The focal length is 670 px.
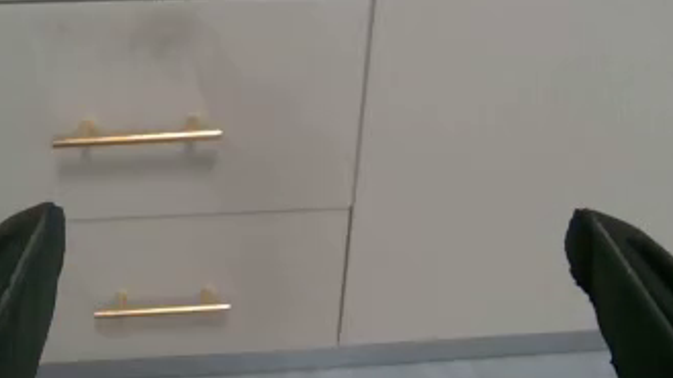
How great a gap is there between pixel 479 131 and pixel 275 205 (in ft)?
0.711

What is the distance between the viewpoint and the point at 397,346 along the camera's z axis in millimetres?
914

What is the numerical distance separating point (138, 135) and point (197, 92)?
0.214 ft

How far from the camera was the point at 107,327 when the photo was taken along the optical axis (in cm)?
76.5

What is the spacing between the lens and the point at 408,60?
0.615 metres

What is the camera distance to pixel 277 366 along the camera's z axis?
89.4 centimetres

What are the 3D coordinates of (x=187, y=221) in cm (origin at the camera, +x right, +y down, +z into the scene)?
(-15.6, 3.4, 68.3)

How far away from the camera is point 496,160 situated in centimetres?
70.8

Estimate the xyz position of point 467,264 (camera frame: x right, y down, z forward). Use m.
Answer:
(0.153, 0.091, 0.803)

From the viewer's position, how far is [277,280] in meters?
0.762

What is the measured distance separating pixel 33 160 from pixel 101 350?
0.294 m

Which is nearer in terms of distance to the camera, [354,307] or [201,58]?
[201,58]

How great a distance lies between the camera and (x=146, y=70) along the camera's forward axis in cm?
57.2

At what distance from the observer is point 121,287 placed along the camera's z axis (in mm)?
725

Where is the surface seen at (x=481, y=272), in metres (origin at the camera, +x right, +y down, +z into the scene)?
(0.173, 0.102, 0.819)

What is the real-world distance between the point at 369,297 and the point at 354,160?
0.692 ft

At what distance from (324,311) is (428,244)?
0.502ft

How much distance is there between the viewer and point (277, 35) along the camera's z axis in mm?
576

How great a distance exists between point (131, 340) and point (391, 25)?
19.07 inches

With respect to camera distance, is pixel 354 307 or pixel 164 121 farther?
pixel 354 307

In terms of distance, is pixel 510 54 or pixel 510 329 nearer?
pixel 510 54
